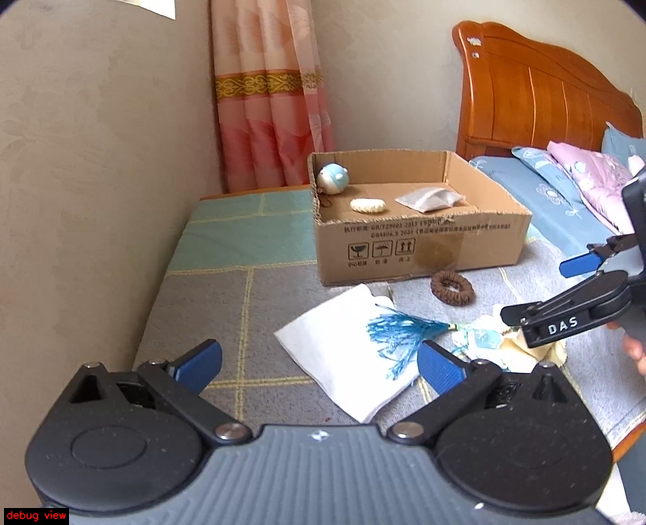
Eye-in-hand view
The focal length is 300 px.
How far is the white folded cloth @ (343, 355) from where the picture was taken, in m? 0.237 metres
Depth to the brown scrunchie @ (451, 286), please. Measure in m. 0.311 metres
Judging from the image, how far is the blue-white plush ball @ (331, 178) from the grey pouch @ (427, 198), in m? 0.145 metres
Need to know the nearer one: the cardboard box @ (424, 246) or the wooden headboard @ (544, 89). the cardboard box
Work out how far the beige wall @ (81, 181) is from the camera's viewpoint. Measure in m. 0.199 metres
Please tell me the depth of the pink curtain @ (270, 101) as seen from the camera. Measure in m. 0.700 metres
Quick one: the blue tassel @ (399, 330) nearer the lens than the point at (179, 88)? yes
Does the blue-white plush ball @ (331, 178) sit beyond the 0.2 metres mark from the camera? yes
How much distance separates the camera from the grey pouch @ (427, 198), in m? 0.402 metres
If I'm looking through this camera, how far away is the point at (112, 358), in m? 0.229 metres
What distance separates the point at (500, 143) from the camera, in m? 1.030 metres
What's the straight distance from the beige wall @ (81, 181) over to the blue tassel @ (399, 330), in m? 0.314 metres
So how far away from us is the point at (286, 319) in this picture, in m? 0.287 metres
